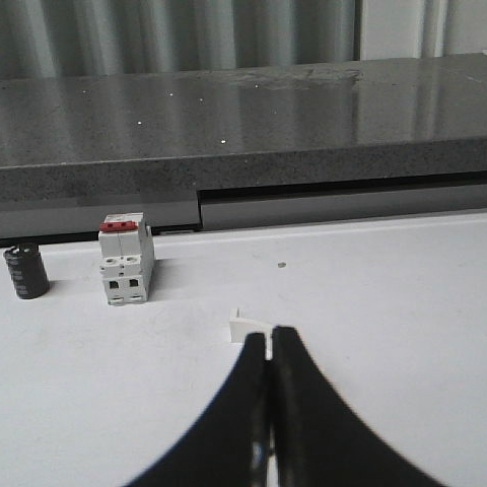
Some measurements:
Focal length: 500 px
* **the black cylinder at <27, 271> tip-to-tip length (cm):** 5
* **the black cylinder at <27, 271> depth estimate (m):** 0.47
